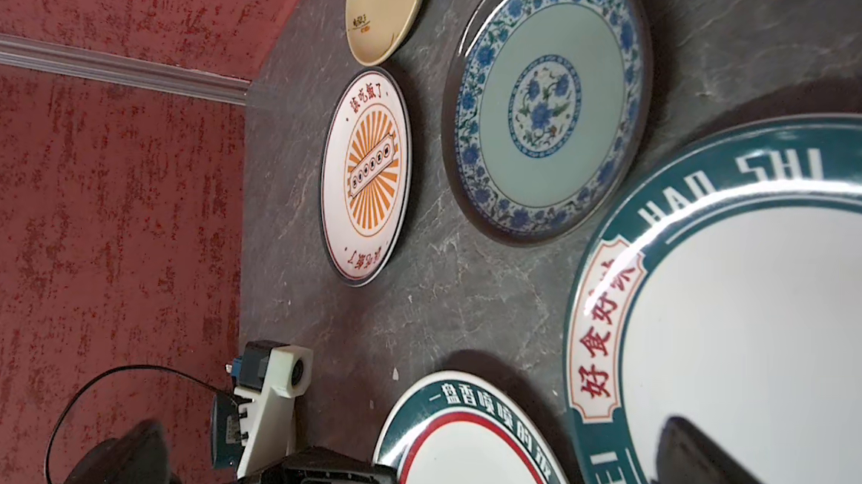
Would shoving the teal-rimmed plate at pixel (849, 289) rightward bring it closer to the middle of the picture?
no
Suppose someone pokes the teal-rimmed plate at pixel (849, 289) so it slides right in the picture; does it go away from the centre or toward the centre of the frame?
away from the centre
